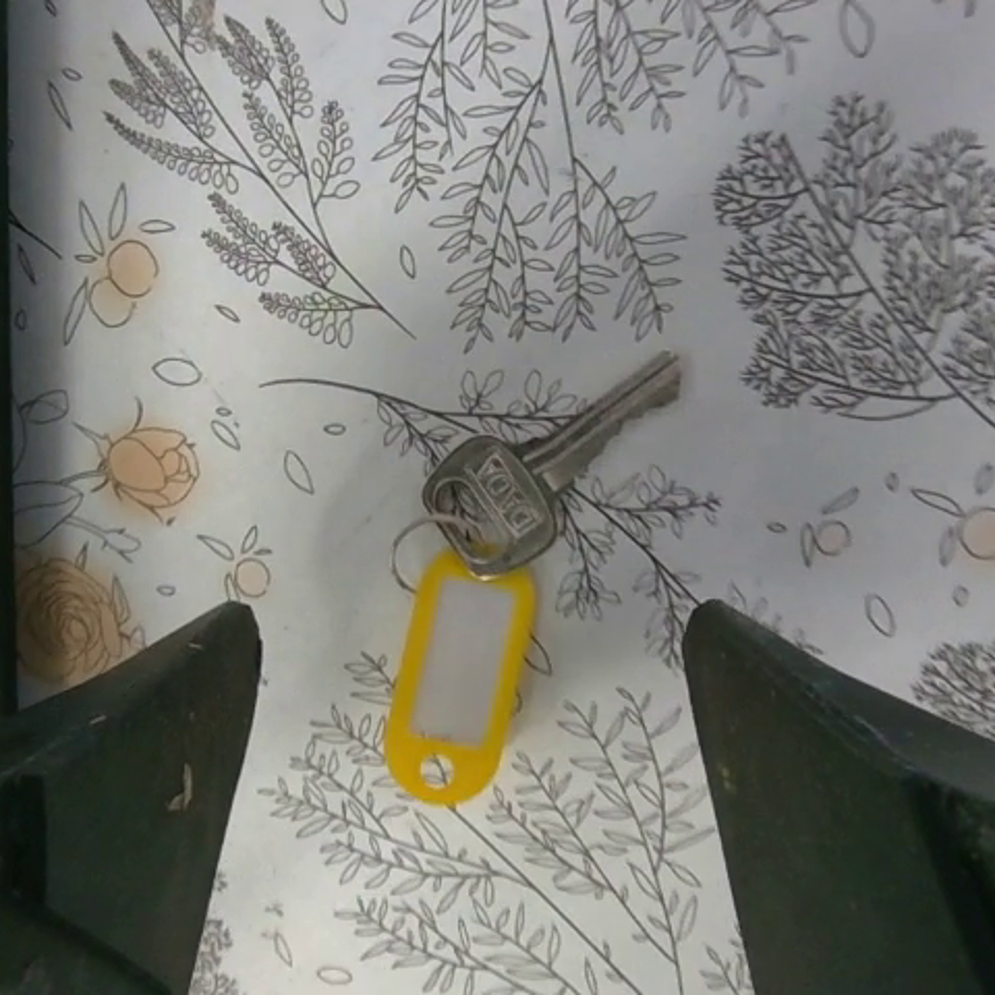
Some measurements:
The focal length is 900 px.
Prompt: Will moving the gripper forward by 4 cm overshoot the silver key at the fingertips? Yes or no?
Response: yes

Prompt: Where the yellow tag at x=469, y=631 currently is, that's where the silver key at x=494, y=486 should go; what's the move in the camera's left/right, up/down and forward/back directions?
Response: left 0.5 cm / down 2.7 cm / forward 0.2 cm

